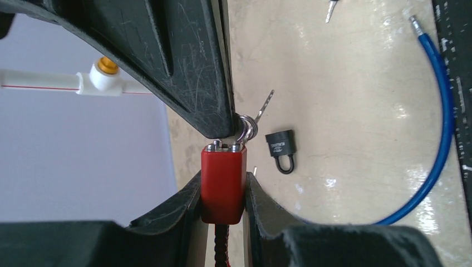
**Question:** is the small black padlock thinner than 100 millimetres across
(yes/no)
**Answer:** Yes

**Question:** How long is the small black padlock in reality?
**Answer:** 89 millimetres

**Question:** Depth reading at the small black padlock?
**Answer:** 478 millimetres

